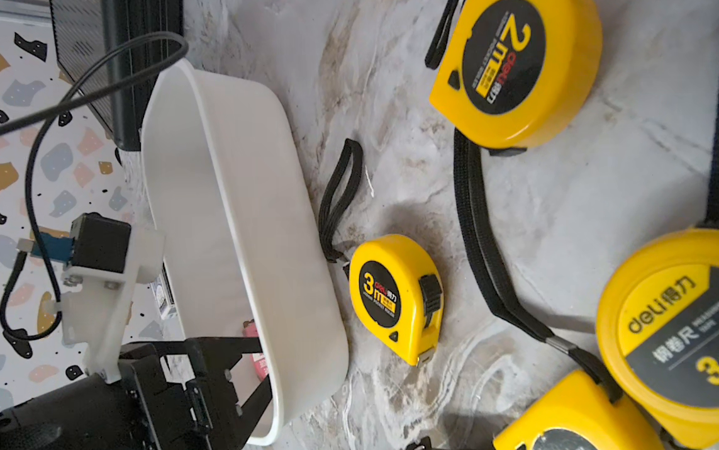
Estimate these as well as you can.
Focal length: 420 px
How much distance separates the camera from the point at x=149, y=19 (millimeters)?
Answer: 426 millimeters.
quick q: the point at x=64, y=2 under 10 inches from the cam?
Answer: no
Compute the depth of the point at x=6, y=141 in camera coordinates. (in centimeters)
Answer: Depth: 73.1 centimeters.
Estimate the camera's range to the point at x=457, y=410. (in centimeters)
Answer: I'd estimate 22.1 centimeters.
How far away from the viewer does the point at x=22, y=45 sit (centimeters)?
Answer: It's about 76.3 centimeters away.
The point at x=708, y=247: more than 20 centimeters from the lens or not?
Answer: no
